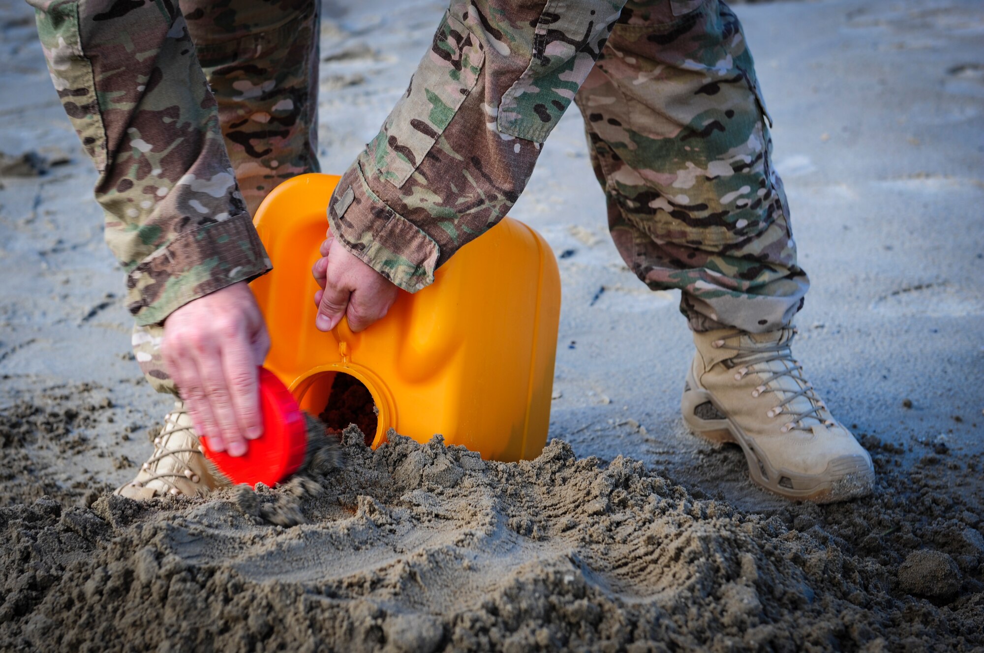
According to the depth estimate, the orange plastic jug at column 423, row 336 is 3.8 ft from the camera.
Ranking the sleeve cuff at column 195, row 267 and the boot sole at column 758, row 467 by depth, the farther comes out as the boot sole.
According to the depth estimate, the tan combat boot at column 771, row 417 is 4.3 ft from the camera.
